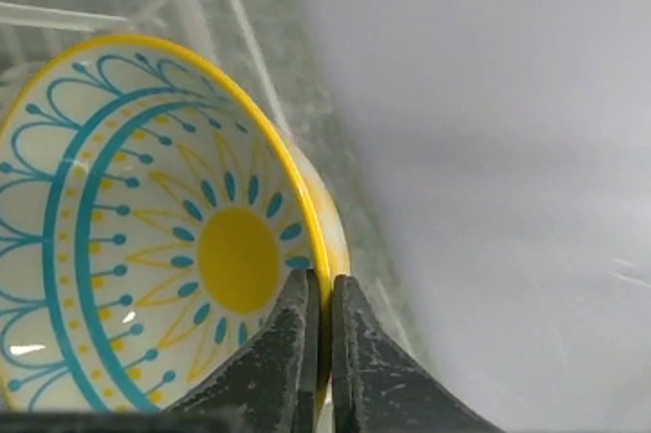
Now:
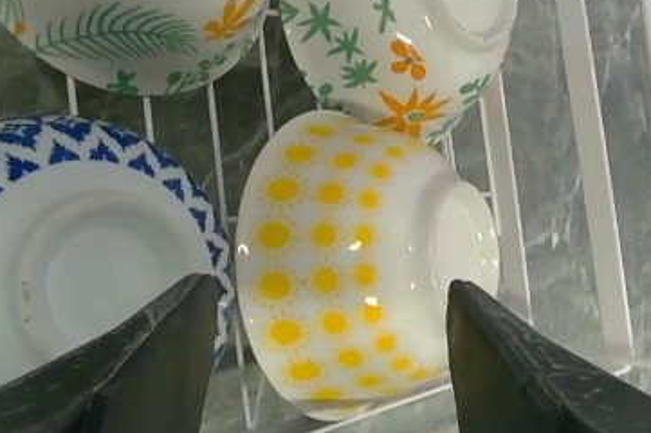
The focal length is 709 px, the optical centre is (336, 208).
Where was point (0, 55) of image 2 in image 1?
out of view
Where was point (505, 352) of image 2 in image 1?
on the gripper
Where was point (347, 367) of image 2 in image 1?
out of view
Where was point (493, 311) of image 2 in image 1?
on the gripper
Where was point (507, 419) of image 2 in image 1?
on the gripper
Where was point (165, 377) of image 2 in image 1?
on the gripper
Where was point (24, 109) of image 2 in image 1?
out of view
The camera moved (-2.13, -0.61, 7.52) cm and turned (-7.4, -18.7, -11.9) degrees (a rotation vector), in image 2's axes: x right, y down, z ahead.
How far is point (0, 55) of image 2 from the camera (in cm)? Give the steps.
Same point in image 1: out of view, so can't triangulate
Depth ~ 26.9 cm
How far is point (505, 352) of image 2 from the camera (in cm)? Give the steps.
Same point in image 1: it moves with the camera, so can't triangulate
Depth ~ 10.7 cm
